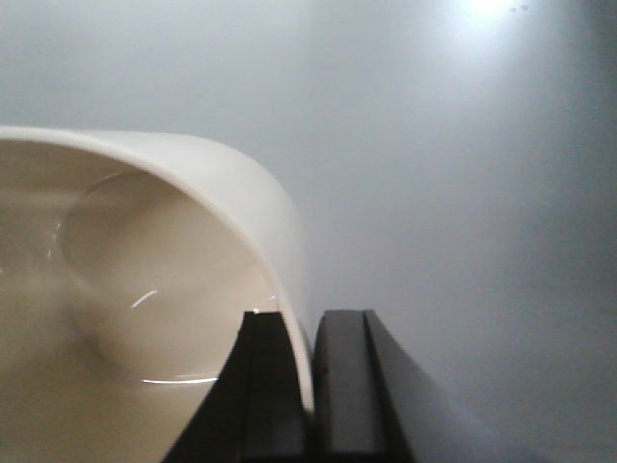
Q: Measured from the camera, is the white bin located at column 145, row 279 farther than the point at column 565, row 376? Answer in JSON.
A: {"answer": false}
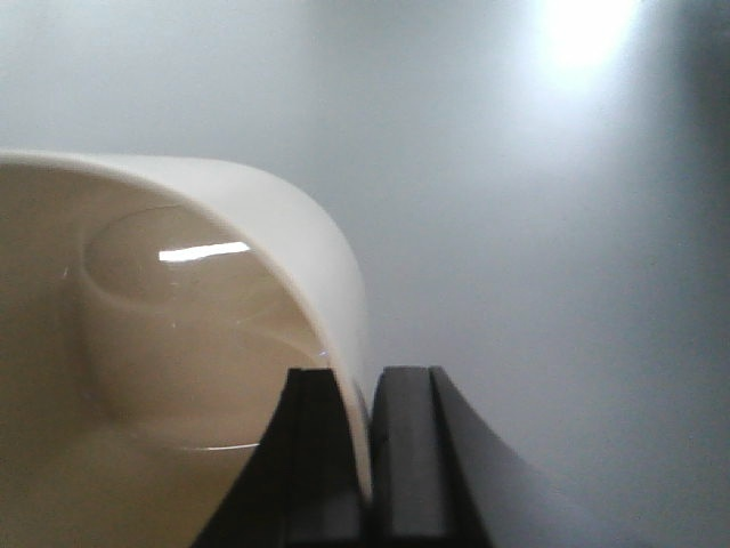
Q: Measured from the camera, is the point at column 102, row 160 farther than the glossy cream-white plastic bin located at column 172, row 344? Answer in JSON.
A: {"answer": false}
